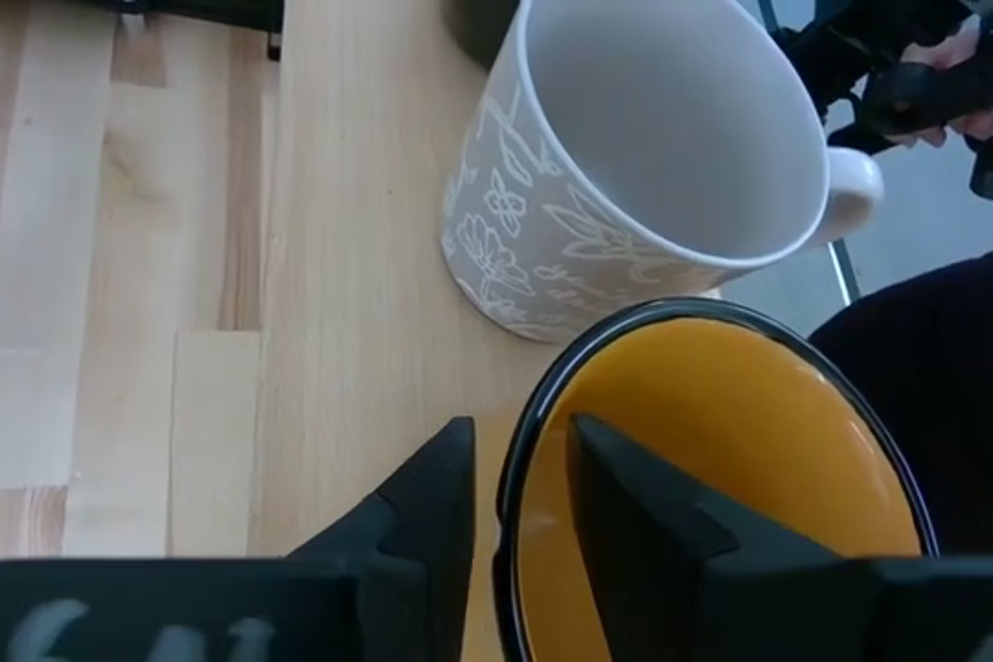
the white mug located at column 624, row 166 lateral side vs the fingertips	right
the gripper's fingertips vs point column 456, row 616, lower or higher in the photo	higher
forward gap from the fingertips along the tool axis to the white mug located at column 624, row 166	124 mm
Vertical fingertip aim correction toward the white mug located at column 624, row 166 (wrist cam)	up
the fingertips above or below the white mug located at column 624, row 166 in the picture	below
